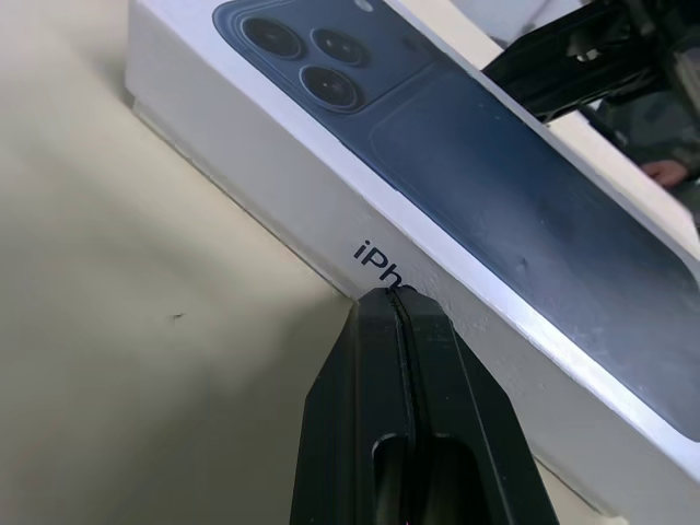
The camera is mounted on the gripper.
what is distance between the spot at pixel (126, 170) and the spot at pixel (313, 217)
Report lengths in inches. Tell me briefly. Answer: roughly 2.0 inches
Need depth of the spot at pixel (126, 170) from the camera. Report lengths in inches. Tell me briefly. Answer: The spot at pixel (126, 170) sits about 4.2 inches away.
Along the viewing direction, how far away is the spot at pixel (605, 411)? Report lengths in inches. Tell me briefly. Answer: The spot at pixel (605, 411) sits about 3.5 inches away.
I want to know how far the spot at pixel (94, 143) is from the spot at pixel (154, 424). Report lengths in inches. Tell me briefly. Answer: About 2.9 inches.
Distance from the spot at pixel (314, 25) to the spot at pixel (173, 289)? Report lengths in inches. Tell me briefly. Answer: About 3.0 inches, straight-line.
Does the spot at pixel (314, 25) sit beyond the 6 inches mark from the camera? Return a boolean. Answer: false
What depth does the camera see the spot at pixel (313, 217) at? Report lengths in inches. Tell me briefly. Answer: 3.9 inches from the camera.
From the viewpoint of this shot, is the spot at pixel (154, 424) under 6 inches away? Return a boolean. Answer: true
